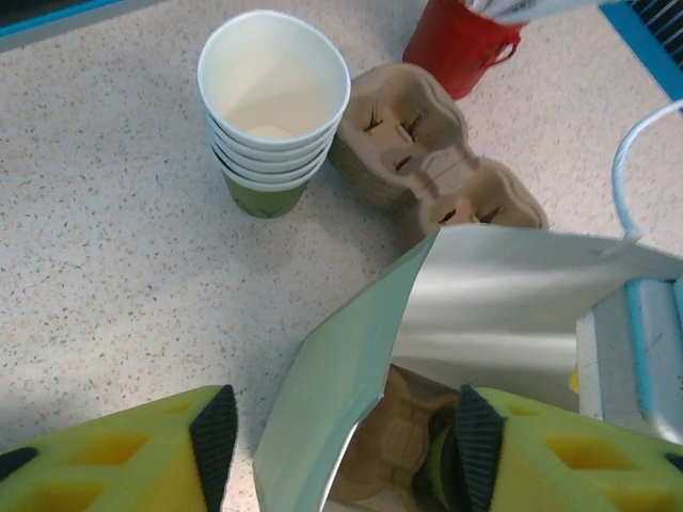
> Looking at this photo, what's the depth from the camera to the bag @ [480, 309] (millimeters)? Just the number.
203
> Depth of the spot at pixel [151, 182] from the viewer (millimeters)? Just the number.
384
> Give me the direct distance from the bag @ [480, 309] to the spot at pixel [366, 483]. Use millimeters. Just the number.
195
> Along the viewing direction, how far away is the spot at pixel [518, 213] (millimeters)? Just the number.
356
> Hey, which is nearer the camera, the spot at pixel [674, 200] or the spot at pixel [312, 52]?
spot at pixel [312, 52]
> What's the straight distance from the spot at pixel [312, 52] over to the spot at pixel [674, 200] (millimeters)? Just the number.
499
